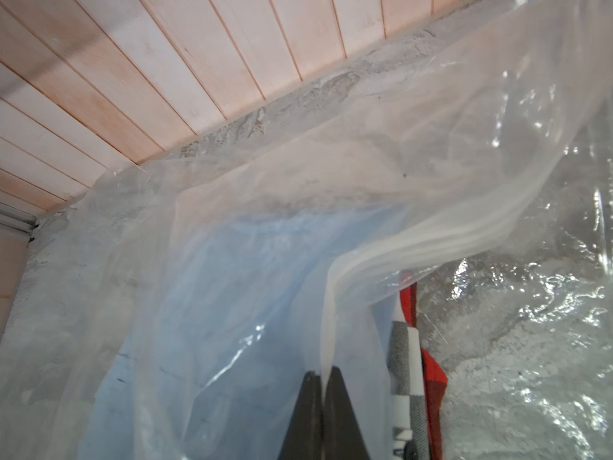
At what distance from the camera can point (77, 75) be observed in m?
0.384

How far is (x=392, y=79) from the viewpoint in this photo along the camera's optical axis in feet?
1.054

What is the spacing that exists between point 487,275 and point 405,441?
0.137 m

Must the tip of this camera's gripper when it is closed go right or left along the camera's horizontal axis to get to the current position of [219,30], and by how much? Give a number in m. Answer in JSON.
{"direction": "left", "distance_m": 0.122}

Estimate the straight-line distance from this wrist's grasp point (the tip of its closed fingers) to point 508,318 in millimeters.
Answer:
172

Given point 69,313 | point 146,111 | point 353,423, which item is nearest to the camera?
point 353,423

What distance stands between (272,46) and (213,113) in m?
0.143

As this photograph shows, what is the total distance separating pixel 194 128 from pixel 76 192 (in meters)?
0.291

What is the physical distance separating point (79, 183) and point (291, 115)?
45.1 cm

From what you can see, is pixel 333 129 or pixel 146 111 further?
pixel 146 111

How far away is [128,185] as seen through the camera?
1.499 ft

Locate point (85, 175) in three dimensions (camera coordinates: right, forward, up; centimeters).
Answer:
(-41.5, 51.6, 9.6)

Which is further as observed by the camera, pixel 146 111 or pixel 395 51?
pixel 146 111

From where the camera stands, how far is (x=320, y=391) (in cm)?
8.2

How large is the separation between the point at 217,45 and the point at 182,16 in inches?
1.83

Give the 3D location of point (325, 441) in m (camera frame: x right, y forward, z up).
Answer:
(0.005, 0.068, -0.053)

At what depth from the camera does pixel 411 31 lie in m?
0.342

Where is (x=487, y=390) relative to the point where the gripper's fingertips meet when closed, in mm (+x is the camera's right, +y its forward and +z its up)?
(123, 79, -55)

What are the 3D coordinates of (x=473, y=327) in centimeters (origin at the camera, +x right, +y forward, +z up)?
(13.0, 19.0, -7.1)

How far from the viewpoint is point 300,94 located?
0.377 meters

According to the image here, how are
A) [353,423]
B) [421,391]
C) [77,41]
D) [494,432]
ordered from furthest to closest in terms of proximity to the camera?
[77,41]
[494,432]
[421,391]
[353,423]

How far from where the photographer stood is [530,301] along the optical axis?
0.597 feet

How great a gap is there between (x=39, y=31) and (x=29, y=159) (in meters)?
0.229

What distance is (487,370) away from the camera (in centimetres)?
17.7

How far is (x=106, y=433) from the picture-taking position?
282 millimetres

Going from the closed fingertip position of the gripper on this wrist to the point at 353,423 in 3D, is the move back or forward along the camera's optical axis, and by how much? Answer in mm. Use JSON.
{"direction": "back", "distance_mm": 27}

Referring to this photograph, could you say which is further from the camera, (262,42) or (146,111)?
(146,111)
